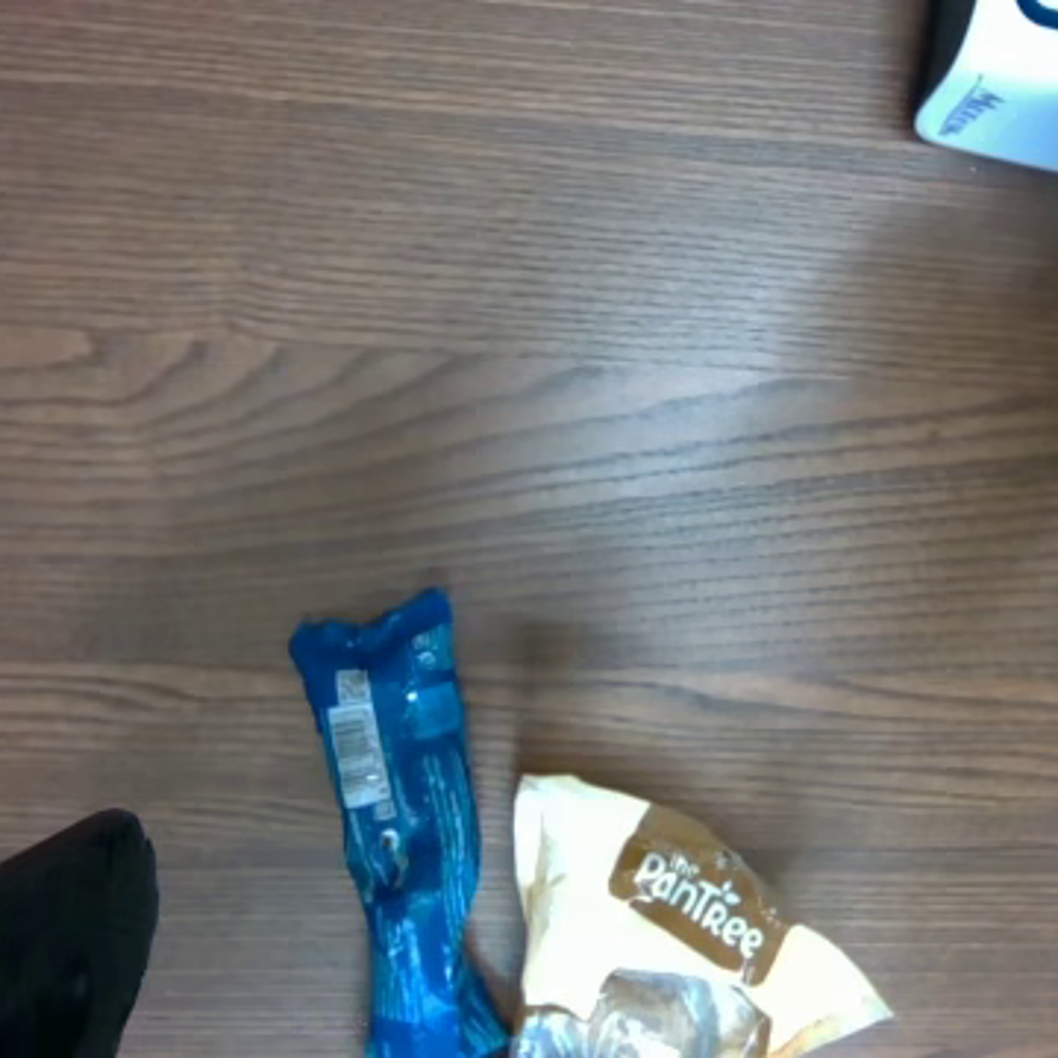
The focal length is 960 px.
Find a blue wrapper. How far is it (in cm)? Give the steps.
Pixel: (374, 665)
Endpoints: (346, 838), (477, 821)
Size in pixels = √((477 - 346)² + (838 - 821)²) = 132 px
True size ≈ 4.6 cm
Depth = focal length × true size / size in pixels = 960 × 4.6 / 132 = 33.5 cm
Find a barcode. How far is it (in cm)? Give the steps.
Pixel: (354, 718)
Endpoints: (341, 671), (368, 807)
Size in pixels = √((368 - 341)² + (807 - 671)²) = 139 px
True size ≈ 4.9 cm
Depth = focal length × true size / size in pixels = 960 × 4.9 / 139 = 33.8 cm
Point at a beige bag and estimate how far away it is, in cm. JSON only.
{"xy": [674, 968], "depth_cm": 34.6}
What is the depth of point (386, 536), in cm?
36.7
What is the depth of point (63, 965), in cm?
7.6
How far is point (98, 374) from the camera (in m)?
0.350
